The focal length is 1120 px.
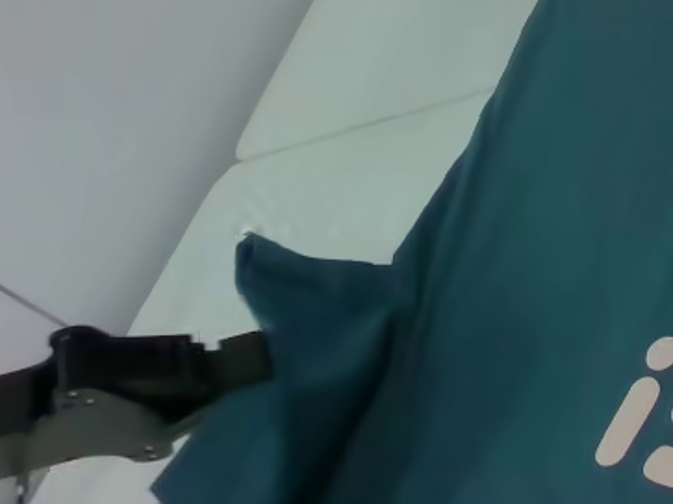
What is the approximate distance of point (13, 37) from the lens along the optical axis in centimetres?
84.1

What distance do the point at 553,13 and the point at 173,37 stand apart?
15.95 inches

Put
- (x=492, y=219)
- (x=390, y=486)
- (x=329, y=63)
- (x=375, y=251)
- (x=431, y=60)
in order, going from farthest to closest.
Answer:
(x=329, y=63) → (x=431, y=60) → (x=375, y=251) → (x=492, y=219) → (x=390, y=486)

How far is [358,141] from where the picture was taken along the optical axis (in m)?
0.718

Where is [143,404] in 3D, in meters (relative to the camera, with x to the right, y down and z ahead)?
(-0.075, 0.059, 0.441)

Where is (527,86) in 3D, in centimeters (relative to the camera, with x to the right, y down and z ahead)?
(9.9, -8.6, 57.6)

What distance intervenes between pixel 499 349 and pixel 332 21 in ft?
1.584

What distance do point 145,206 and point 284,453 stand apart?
463 mm

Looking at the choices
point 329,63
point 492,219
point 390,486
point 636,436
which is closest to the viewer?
point 636,436

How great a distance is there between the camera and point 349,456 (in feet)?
1.678

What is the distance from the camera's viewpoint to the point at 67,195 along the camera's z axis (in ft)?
2.852

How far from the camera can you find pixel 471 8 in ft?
2.269

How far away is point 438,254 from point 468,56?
16.4cm

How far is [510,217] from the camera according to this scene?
0.522 m

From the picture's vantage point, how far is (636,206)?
1.485ft

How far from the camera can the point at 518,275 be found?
49.1 cm

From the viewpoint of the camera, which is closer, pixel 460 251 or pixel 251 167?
pixel 460 251

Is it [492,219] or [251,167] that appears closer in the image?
[492,219]

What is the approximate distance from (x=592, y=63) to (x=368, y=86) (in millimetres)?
243

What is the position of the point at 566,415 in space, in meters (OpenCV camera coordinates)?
(0.085, 0.061, 0.418)

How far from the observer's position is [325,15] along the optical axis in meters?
0.915

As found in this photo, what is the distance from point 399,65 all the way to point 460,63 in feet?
0.264

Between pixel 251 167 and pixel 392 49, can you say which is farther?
pixel 251 167
